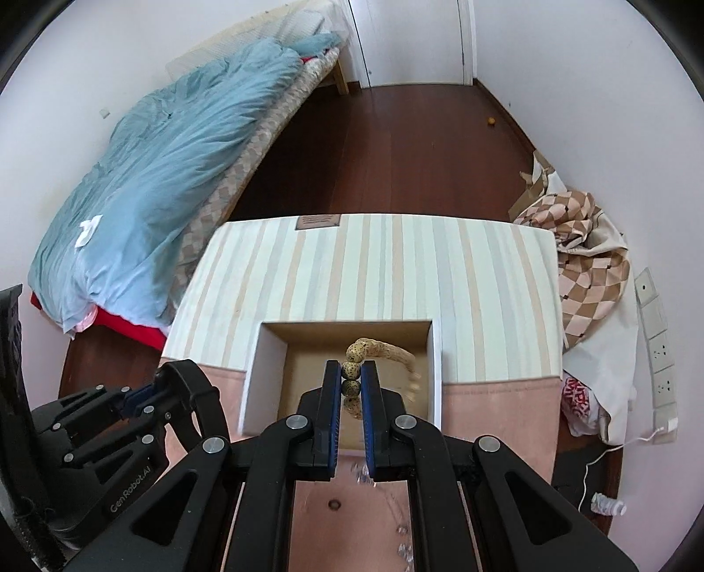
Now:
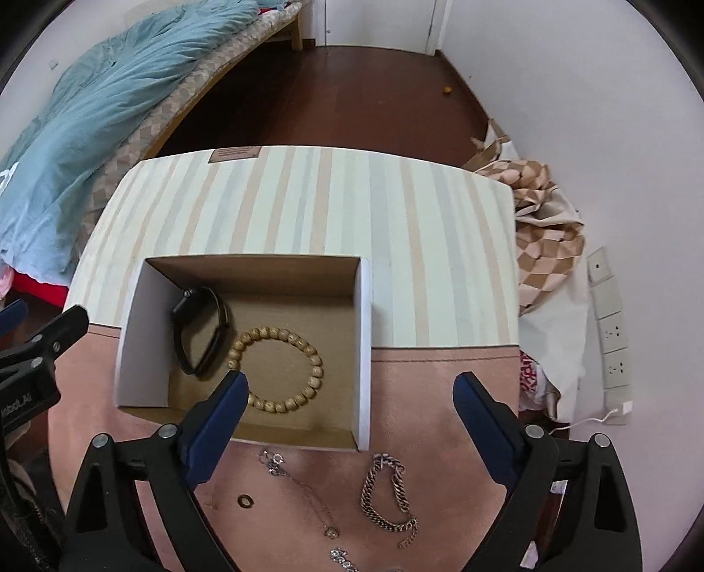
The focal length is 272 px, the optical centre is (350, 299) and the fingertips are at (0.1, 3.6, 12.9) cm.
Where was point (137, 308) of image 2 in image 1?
[257, 360]
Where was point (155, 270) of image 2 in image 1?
[269, 330]
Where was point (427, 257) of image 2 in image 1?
[483, 309]
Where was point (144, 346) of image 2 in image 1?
[262, 389]
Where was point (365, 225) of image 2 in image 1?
[434, 284]
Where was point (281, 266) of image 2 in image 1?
[374, 327]
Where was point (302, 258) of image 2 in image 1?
[390, 322]
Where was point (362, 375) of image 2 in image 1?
[435, 407]
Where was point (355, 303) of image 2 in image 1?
[428, 352]
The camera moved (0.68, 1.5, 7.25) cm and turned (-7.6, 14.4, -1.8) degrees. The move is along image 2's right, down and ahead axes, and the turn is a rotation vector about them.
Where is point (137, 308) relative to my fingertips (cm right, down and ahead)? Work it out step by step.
Match in image 1: (257, 360)
Lens distortion: too large to triangulate
Depth ~ 16.1 cm
Right of the camera ~ -16.4 cm
Down from the camera ~ 0.7 cm
Offset = (right, down, depth) - fingertips = (-16.4, 0.7, 16.1) - (0.1, 3.6, 12.9) = (-16.5, -2.9, 3.2) cm
Would closing now pinch that exact spot? no
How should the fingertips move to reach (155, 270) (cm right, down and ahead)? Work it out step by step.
Match in image 1: (269, 330)
Lens distortion: too large to triangulate
Depth ~ 18.1 cm
Right of the camera ~ -16.0 cm
Down from the camera ~ -2.4 cm
Offset = (right, down, depth) - fingertips = (-16.0, -2.4, 18.1) - (0.1, 3.6, 12.9) = (-16.1, -6.0, 5.2) cm
Would closing now pinch that exact spot? no
